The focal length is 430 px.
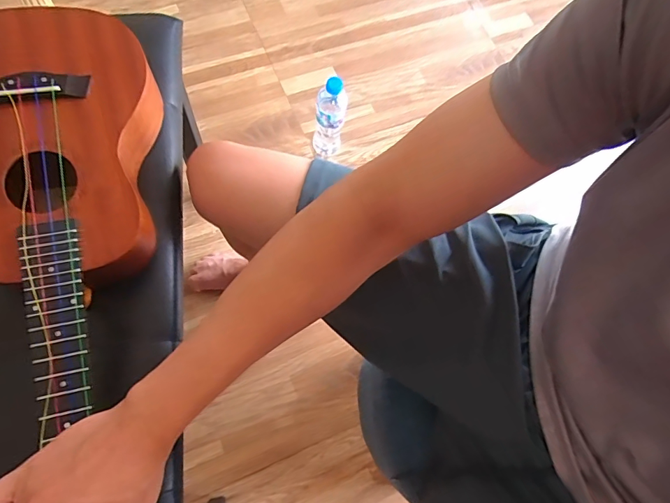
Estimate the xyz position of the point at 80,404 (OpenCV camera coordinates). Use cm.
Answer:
(-20.5, 12.3, 34.5)

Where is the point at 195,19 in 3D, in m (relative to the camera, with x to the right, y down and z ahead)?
(-0.381, -0.633, 1.212)

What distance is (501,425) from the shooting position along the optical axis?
397 mm

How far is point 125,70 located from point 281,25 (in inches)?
35.71

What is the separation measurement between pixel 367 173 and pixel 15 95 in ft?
1.106

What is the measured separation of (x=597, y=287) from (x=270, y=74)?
1.058 meters

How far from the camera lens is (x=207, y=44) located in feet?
3.895

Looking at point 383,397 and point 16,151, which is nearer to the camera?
point 16,151

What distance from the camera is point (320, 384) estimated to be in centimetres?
89.4

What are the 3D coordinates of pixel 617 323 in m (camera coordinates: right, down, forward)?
(0.189, 0.048, 0.290)

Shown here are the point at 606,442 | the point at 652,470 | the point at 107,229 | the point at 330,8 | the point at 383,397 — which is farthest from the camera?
the point at 330,8

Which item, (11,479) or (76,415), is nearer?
(11,479)

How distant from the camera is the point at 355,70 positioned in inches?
47.75

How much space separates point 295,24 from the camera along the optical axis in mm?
1252

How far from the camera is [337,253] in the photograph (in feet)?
1.096

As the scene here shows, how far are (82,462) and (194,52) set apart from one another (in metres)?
1.133

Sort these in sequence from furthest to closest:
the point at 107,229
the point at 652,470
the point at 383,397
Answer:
the point at 383,397, the point at 107,229, the point at 652,470

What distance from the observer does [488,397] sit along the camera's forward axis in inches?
16.00

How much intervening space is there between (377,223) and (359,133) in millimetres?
840

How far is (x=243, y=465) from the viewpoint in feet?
2.722

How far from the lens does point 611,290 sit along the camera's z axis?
289 millimetres

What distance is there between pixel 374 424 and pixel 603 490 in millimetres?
298

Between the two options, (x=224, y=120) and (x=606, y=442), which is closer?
(x=606, y=442)
